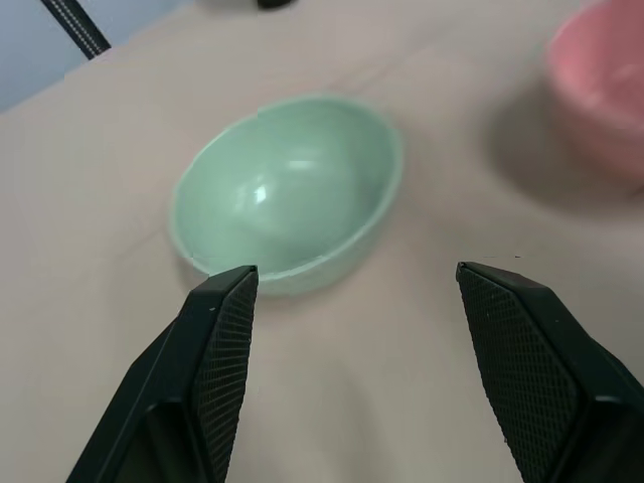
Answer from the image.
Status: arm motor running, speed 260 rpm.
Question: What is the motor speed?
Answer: 260 rpm

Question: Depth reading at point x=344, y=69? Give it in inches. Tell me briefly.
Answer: Along the camera's viewing axis, point x=344, y=69 is 14.3 inches out.

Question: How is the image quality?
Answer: The image is somewhat soft and blurry, with the gripper fingers sharper than the background.

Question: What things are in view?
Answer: A green bowl, part of a pink bowl or cup, two dark gripper fingers, a light tabletop, and a dark strip and a small dark object at the top edge.

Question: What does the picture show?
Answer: A close-up from a gripper's camera shows two dark gripper fingers in front of a pale green bowl on a light surface, with part of a pink object at the right.

